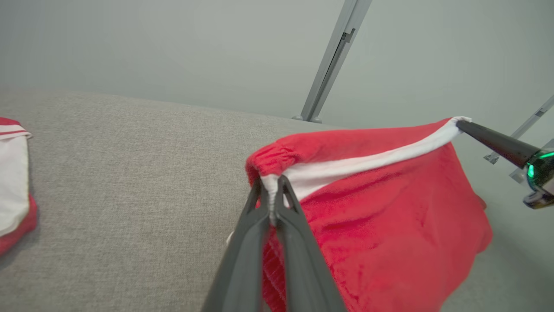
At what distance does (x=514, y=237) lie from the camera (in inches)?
10.61

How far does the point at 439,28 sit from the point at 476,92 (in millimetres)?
336

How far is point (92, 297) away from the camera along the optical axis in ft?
0.367

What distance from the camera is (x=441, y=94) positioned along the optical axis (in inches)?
28.80

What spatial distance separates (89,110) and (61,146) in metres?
0.079

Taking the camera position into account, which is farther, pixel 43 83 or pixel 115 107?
pixel 43 83

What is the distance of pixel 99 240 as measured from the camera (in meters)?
0.134

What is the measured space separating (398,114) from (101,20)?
2.906ft

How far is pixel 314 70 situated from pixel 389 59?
0.758 ft

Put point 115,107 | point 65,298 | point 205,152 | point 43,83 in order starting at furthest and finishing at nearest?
point 43,83
point 115,107
point 205,152
point 65,298

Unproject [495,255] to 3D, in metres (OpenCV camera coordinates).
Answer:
(0.248, 0.104, 0.230)

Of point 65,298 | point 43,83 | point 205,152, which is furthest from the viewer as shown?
point 43,83

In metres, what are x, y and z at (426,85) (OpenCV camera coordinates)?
(0.496, -0.267, 0.698)

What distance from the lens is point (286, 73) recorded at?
0.589 m

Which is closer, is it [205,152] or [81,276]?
[81,276]

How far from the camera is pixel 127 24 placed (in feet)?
1.456

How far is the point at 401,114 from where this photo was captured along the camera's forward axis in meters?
0.765

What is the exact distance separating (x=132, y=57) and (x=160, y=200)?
49.2cm

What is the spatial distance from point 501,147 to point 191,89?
2.019 ft

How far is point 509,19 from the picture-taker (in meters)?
0.581

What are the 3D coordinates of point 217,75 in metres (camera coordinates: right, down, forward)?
(-0.160, -0.234, 0.555)

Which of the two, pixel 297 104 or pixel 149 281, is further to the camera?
pixel 297 104

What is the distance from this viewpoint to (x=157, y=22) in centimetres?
45.4
